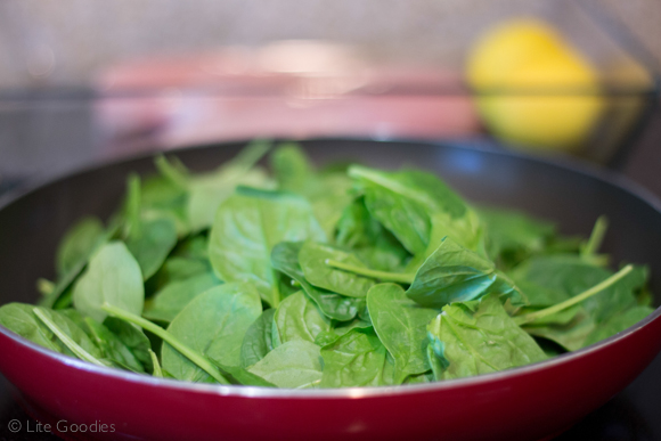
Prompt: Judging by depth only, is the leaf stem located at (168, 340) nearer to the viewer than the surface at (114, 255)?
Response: Yes.

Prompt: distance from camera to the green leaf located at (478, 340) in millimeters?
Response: Somewhere near 241 mm.

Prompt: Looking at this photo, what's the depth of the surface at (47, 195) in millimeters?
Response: It's roughly 353 mm from the lens.

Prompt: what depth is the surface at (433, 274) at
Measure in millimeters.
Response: Its depth is about 245 mm.

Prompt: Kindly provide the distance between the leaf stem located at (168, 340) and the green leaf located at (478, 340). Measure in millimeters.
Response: Straight line: 97 mm.

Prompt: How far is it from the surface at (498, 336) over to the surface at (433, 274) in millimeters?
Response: roughly 28 mm

